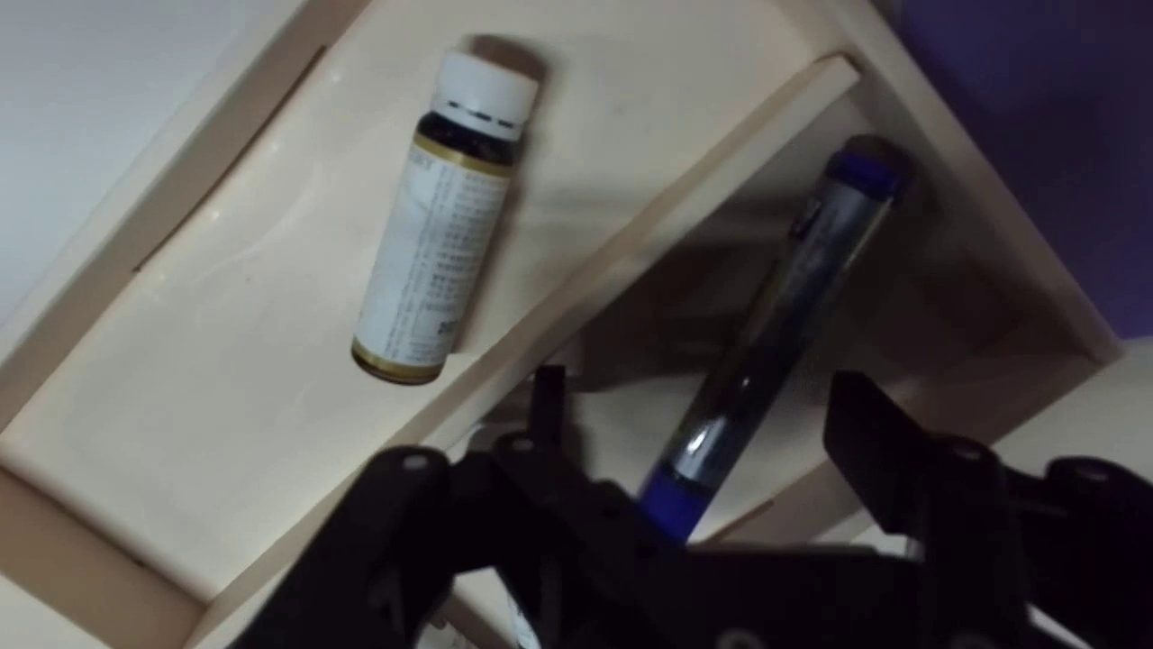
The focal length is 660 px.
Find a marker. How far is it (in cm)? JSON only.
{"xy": [766, 333], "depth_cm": 16.5}
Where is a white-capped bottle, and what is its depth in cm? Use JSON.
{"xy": [431, 224], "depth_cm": 14.9}
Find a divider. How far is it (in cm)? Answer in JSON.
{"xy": [621, 244], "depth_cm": 16.5}
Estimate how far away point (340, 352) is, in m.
0.183
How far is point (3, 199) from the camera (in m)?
0.170
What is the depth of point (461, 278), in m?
0.153
